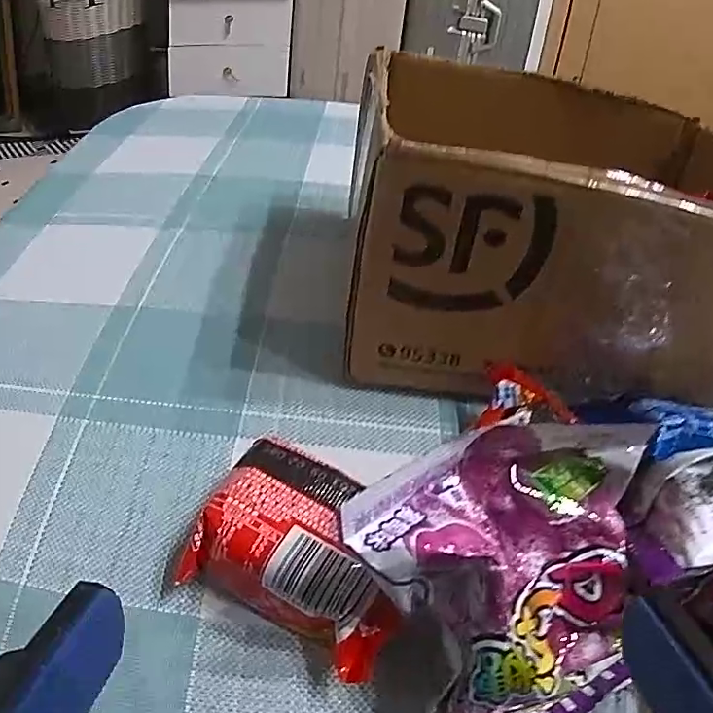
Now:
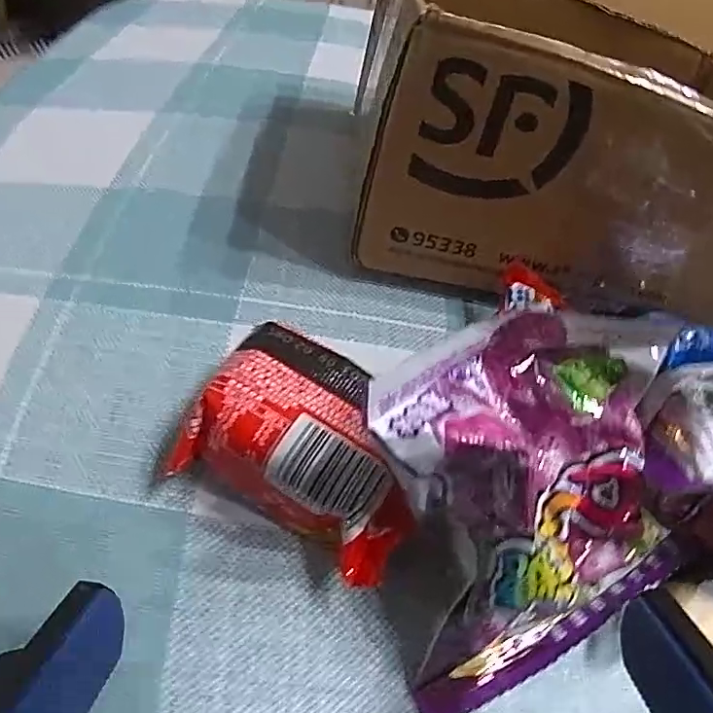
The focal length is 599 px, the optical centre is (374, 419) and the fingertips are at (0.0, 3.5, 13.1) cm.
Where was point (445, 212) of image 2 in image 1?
[427, 327]
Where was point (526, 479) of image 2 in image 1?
[497, 584]
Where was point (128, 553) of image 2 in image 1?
[143, 655]
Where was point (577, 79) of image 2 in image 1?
[541, 191]
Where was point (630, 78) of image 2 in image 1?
[595, 183]
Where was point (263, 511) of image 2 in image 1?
[264, 614]
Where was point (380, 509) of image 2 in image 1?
[369, 611]
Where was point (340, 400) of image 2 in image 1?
[330, 511]
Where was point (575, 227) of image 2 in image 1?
[554, 328]
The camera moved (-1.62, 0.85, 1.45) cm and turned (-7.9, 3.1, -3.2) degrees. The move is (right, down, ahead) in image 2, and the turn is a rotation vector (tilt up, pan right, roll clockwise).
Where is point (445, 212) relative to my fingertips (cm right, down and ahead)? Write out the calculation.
In image 1: (427, 327)
Lens distortion: small
Without the rotation = (427, 327) rotated by (7.9, -3.1, 3.2) degrees = (403, 243)
Shift in x = 403 - 445 = -42 px
Pixels from centre = 403 - 374 = 29 px
Depth = (focal length × move right - pixels from centre × move ahead) / shift = (599 × (-1.62) - 29 × 1.45) / (-42) = (-970.38 - 42.05) / (-42) = -1012.43 / (-42) = 24.1 cm
Right of the camera ≈ 3.0 cm
Down from the camera ≈ -8.7 cm
Offset = (right, down, depth) - fingertips = (3.0, -8.7, 24.1) - (0.0, 3.5, 13.1) = (3.0, -12.2, 11.0) cm
Between the fingers? no
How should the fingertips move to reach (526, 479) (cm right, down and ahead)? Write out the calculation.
In image 1: (497, 584)
Lens distortion: small
Without the rotation = (497, 584) rotated by (7.9, -3.1, 3.2) degrees = (454, 502)
Shift in x = 454 - 526 = -72 px
Pixels from centre = 454 - 374 = 80 px
Depth = (focal length × move right - pixels from centre × move ahead) / shift = (599 × (-1.62) - 80 × 1.45) / (-72) = (-970.38 - 116) / (-72) = -1086.38 / (-72) = 15.1 cm
Right of the camera = (x - centre x) × depth / focal length = (526 - 374) × 15.1 / 599 = 3.8 cm
Down from the camera = (y - centre y) × depth / focal length = (479 - 419) × 15.1 / 599 = 1.5 cm
Offset = (right, down, depth) - fingertips = (3.8, 1.5, 15.1) - (0.0, 3.5, 13.1) = (3.8, -2.0, 2.0) cm
Between the fingers? no
